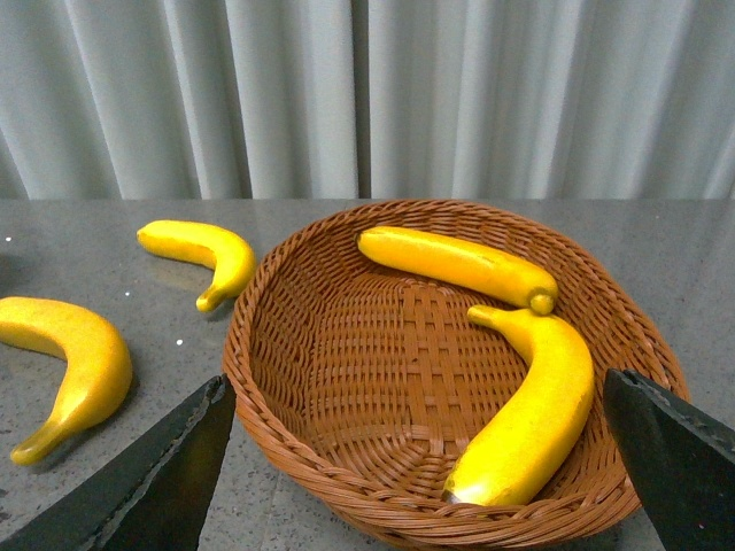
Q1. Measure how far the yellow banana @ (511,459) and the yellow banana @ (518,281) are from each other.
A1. 16.7 cm.

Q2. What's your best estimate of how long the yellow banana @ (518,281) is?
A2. 17.4 cm.

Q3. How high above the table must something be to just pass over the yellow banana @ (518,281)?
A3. 5.7 cm.

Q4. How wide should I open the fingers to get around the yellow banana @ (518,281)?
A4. 3.9 cm.

